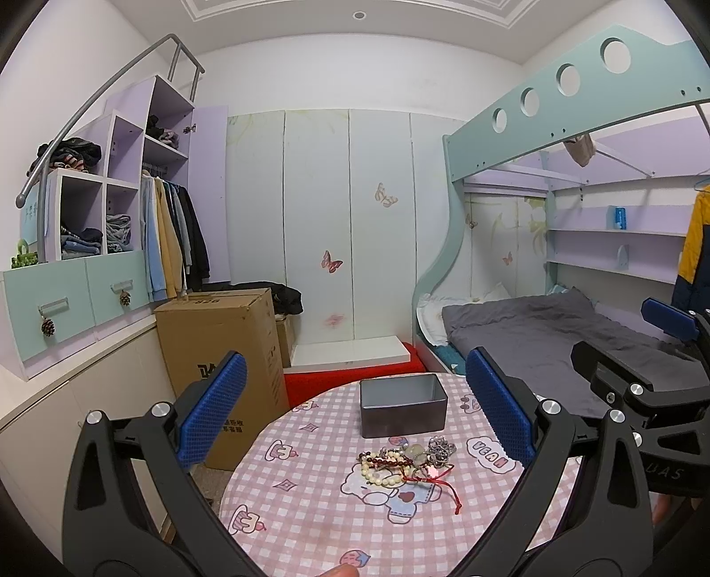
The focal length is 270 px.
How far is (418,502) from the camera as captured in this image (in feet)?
0.82

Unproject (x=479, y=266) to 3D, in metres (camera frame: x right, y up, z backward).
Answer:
(0.806, 0.043, -1.688)

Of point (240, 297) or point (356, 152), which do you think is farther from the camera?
point (356, 152)

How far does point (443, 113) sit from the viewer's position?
5.155ft

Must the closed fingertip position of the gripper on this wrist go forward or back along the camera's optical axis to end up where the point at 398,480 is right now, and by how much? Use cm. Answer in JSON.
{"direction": "forward", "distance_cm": 16.0}

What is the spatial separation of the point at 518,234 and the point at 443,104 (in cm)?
104.5

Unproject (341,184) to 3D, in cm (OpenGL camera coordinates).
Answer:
(-9.0, 51.4, -154.2)

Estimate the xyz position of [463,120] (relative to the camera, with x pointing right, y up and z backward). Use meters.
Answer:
(0.733, 1.058, -1.591)

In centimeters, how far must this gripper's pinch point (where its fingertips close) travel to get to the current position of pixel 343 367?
130.4

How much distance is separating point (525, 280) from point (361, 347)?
1.27 meters

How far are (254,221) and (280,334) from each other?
0.68 meters

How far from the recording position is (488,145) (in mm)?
1096

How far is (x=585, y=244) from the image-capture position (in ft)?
4.43

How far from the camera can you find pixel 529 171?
1.23 m

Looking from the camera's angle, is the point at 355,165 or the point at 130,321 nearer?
the point at 130,321

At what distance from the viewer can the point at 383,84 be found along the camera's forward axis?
4.952 feet

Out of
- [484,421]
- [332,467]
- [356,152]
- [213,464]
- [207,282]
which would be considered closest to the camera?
[332,467]

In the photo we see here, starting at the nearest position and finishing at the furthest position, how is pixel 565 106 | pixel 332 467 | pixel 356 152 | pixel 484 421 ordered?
1. pixel 332 467
2. pixel 484 421
3. pixel 565 106
4. pixel 356 152

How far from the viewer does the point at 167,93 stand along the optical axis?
3.212 feet

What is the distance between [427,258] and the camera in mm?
1652

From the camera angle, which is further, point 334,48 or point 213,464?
point 334,48

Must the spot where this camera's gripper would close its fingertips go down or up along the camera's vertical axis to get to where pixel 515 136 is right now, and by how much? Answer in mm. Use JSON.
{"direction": "up", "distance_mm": 589}

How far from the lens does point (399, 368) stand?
1349mm

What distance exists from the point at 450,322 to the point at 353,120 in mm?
1309

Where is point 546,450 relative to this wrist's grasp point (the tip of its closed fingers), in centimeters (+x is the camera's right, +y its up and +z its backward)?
(4.8, -1.0, 8.5)

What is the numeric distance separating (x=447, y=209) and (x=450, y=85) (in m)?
0.95

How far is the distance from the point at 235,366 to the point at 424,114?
186.0 cm
